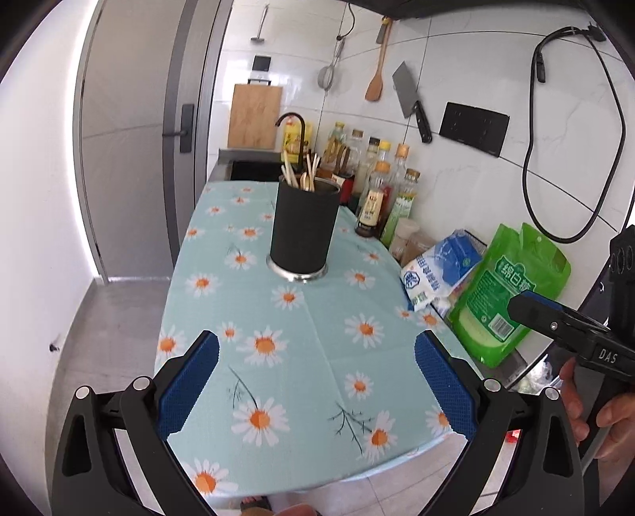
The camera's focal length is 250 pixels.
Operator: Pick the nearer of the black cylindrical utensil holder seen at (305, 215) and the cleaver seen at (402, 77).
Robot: black cylindrical utensil holder
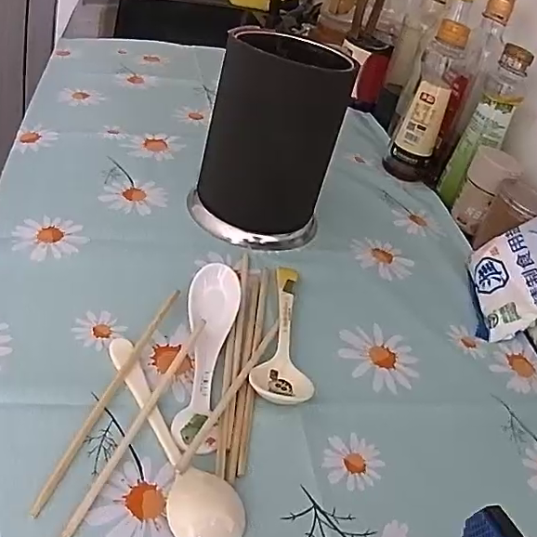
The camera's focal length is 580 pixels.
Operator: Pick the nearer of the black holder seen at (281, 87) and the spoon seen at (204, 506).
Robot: spoon
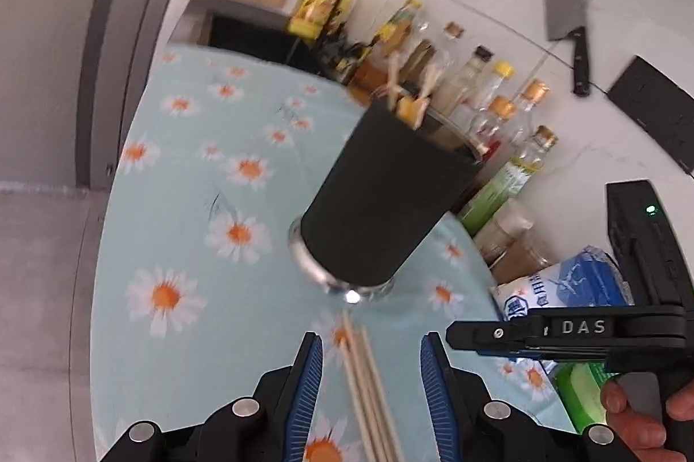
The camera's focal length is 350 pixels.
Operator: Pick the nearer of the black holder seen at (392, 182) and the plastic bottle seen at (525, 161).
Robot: black holder
